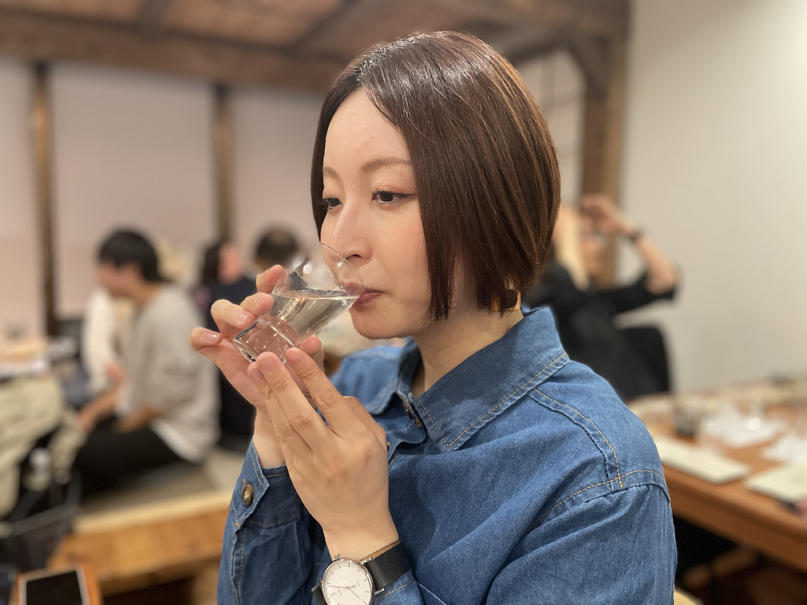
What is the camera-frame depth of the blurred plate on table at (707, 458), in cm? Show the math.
Edges: (654, 439), (745, 475)
Physical size across the line of sight ≈ 28.5 cm
Apparent size = √((745 − 654)² + (475 − 439)²) = 98 px
Focal length ≈ 580 px
Depth = focal length × physical size / apparent size = 580 × 28.5 / 98 = 168.7 cm
